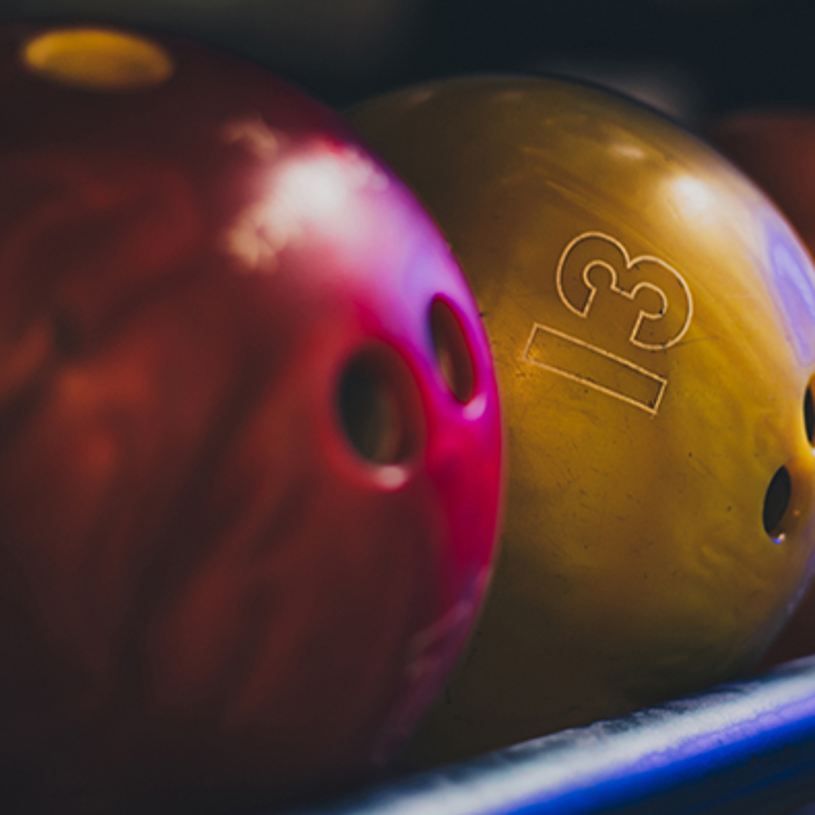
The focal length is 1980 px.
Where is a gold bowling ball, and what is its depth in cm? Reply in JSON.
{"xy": [626, 399], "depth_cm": 70.5}
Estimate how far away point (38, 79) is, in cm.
62.5
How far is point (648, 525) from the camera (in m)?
0.701
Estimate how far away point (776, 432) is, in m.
0.728
